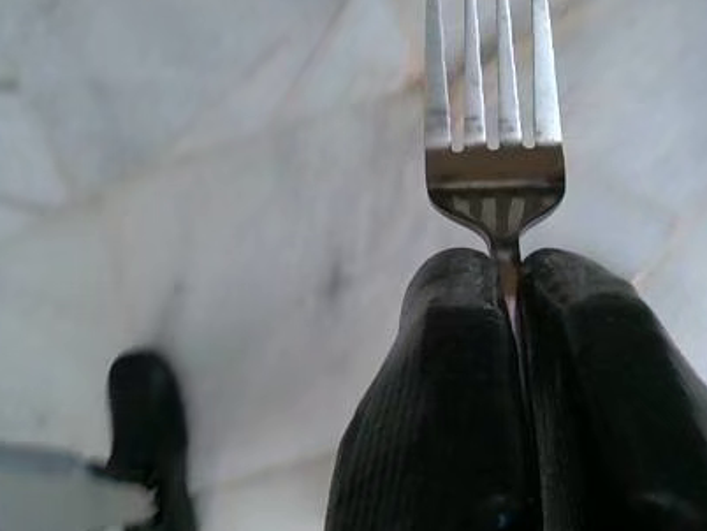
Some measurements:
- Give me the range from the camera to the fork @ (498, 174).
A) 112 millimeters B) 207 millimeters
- A
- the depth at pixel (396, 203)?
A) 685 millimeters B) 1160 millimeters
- A
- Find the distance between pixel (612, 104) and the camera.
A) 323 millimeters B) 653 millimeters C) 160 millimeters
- B
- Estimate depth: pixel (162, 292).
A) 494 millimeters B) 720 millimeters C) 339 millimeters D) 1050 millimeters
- B
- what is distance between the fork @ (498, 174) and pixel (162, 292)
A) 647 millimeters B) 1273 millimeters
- A
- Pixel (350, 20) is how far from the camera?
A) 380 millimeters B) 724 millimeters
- B
